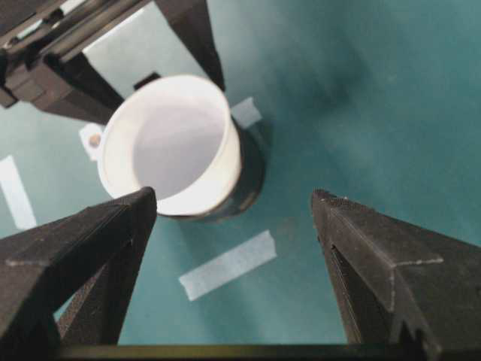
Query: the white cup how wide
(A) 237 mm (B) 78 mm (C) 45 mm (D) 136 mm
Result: B
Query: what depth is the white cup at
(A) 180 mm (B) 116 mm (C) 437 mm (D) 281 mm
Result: D
